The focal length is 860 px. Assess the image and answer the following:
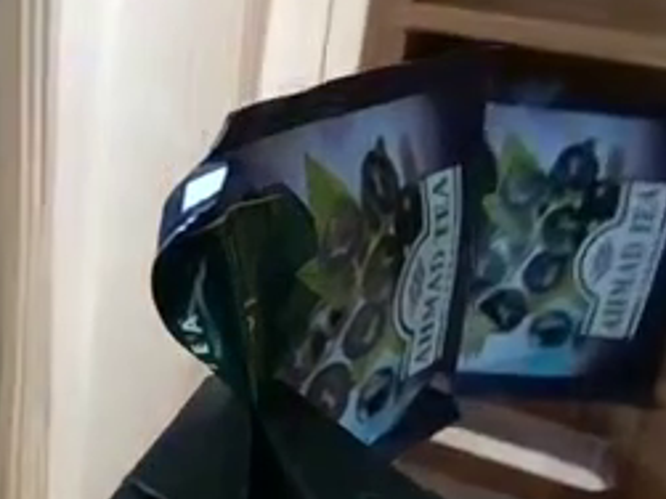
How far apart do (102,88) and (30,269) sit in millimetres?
64

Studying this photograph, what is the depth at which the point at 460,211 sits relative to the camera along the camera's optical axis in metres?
0.138

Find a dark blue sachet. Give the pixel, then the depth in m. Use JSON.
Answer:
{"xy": [351, 269], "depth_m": 0.116}

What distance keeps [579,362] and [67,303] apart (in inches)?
6.08

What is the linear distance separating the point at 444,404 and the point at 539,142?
48mm

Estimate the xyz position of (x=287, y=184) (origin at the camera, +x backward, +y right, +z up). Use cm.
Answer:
(-10.4, -0.6, 0.8)

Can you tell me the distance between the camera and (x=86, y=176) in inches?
9.55

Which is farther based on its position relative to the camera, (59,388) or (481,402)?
(59,388)

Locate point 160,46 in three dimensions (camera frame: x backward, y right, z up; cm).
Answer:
(-22.5, -4.6, 5.4)

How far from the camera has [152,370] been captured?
0.823 feet

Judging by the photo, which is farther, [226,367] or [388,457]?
[388,457]

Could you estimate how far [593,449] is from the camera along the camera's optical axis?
0.173 metres

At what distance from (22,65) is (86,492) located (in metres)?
0.138

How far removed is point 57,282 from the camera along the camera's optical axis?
25.5 cm

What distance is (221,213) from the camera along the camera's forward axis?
3.77 inches

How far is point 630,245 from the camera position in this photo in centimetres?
16.2

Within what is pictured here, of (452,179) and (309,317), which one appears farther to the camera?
(452,179)

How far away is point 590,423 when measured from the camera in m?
0.177
